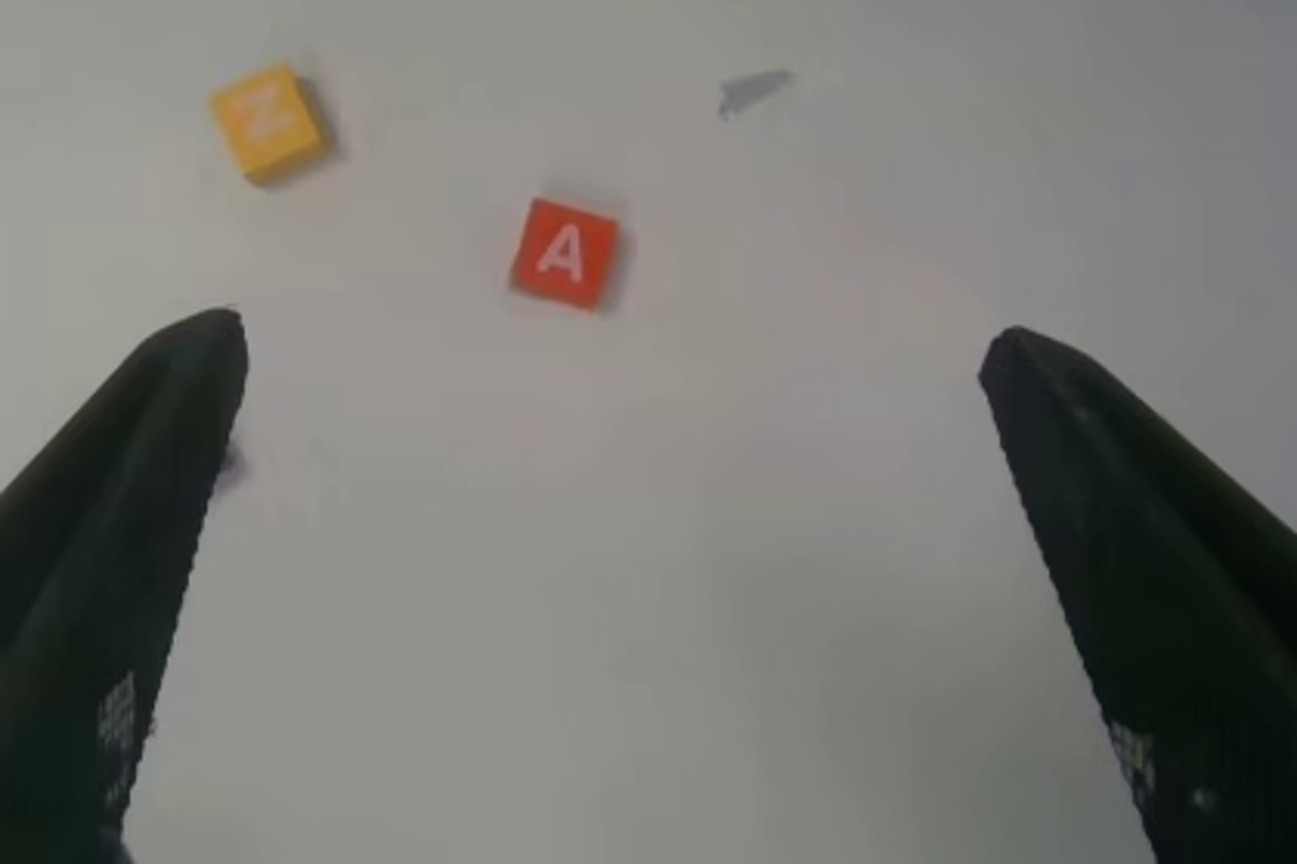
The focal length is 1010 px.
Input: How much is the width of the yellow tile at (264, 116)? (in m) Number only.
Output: 0.030
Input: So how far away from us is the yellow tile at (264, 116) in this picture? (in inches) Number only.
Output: 13.0
